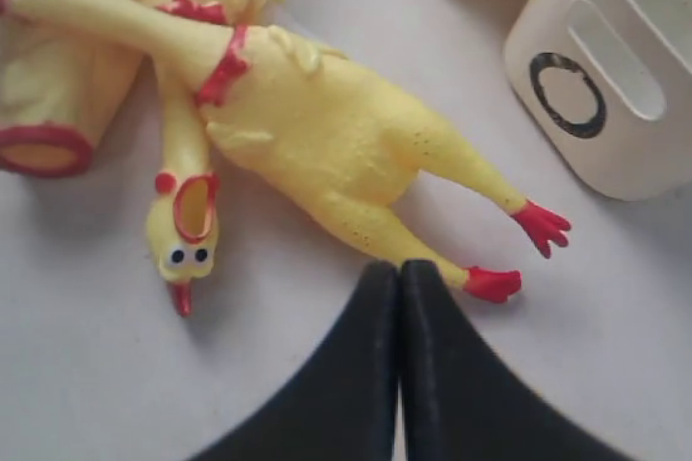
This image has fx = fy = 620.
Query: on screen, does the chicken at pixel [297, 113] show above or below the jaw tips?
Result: above
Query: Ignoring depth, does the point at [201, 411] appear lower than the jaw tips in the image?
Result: yes
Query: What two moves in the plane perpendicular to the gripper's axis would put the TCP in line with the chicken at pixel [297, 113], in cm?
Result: left 5.1 centimeters, down 2.7 centimeters
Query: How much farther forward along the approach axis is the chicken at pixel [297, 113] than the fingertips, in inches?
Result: 8.1 inches
